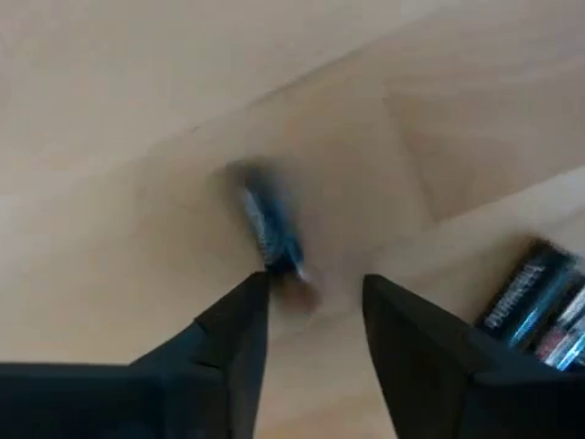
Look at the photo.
how far away is the spot at 122,321 from the blurred battery at 294,264
Answer: roughly 5.4 centimetres
How far off is the spot at 584,92 from whoever took this picture?
Answer: roughly 9.4 centimetres
How much distance separates the camera from the blurred battery at 294,264?
Answer: roughly 10.7 centimetres
By how much does the camera's distance to the spot at 122,321 exceed its distance to the spot at 419,50?
Answer: roughly 2.1 centimetres
The spot at 245,284 is how far from the camera?
Answer: roughly 9.6 centimetres
Can you tell how far the spot at 334,316 is from the camera?
Answer: roughly 11.1 centimetres
What's the camera depth reading for the spot at 395,176?
Answer: roughly 10.0 centimetres
I want to know how far the spot at 268,240 is from the camera.
Answer: roughly 10.5 centimetres
